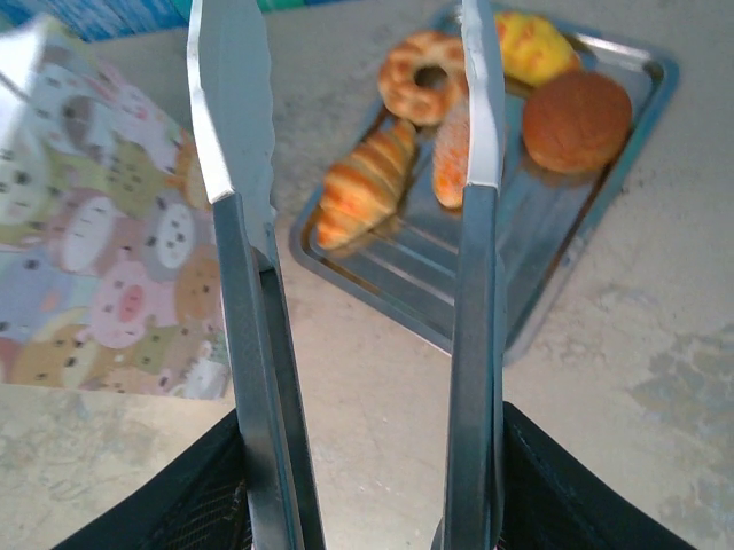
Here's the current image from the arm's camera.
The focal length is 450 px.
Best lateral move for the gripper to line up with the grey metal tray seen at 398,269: right.
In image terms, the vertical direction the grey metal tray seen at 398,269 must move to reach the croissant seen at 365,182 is up.
